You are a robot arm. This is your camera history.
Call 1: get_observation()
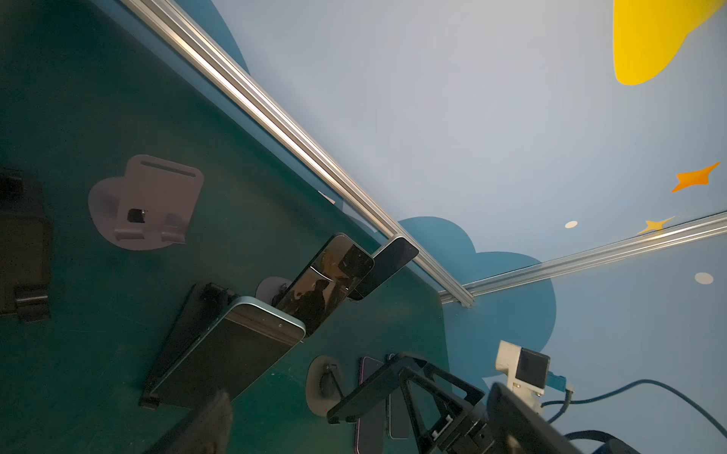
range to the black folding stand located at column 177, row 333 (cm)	27.5
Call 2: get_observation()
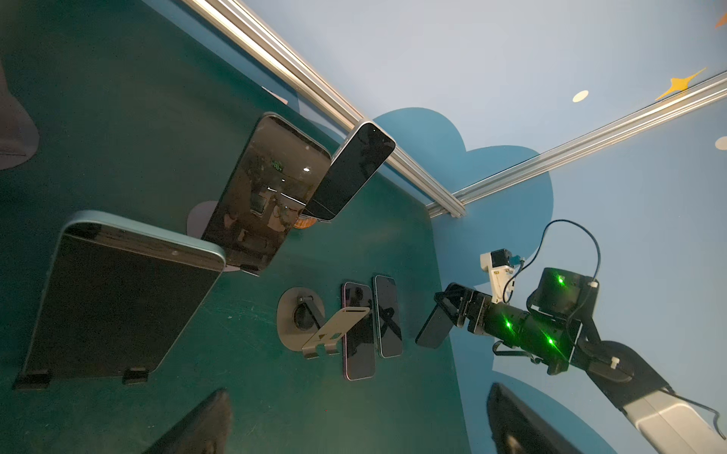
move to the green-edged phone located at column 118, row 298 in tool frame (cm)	13.5 left / 0.0 up / 5.9 forward
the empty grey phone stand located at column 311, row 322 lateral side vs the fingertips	left
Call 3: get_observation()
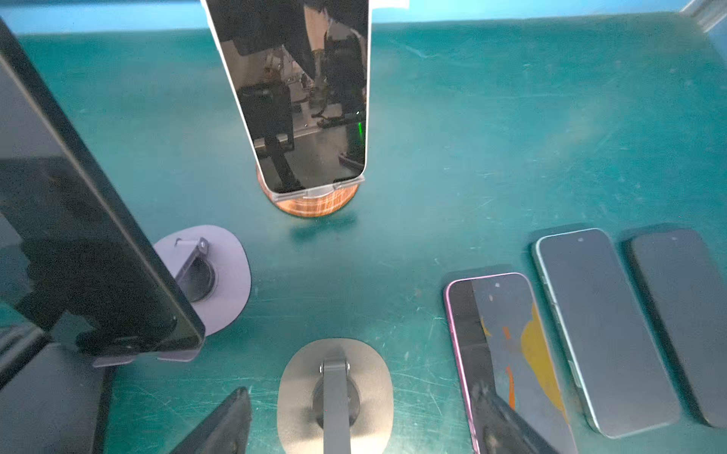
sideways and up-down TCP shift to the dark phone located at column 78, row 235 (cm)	10.1 left / 5.1 up
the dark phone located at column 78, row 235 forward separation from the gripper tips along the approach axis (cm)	2.5
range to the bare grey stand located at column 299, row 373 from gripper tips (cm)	10.7
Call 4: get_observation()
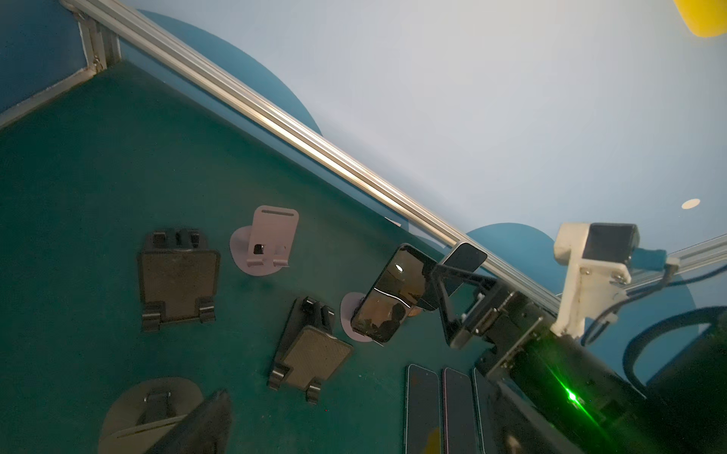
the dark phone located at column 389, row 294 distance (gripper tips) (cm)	26.2
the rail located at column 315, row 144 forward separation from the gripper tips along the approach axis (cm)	43.2
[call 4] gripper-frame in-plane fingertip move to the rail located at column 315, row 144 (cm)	7.3 left / 4.0 up
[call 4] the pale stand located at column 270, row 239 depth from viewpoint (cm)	34.5
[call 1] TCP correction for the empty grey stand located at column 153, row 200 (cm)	18.9 left / 2.0 up
